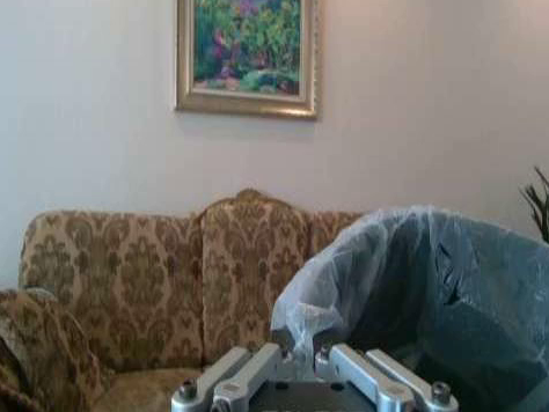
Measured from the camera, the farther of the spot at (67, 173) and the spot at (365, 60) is the spot at (365, 60).
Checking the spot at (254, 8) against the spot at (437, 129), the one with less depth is the spot at (254, 8).
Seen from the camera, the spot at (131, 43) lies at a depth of 2.0 m.
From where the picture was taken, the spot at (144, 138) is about 2.0 m away.
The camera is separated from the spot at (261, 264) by 1.8 m.
